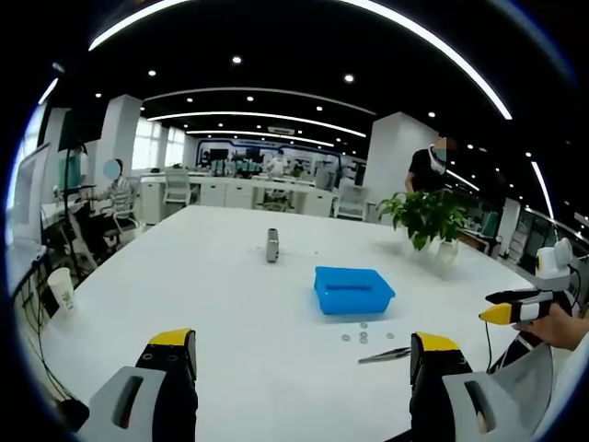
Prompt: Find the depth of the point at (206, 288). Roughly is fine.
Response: 0.38 m.

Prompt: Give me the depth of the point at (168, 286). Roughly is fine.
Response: 0.35 m.

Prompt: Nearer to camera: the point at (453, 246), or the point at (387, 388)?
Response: The point at (387, 388).

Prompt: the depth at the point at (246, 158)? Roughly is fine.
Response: 5.13 m.

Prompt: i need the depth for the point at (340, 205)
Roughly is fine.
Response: 2.90 m.

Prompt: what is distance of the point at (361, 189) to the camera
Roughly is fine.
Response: 2.97 m.

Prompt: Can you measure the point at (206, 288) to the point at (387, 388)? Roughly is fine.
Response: 0.40 m.

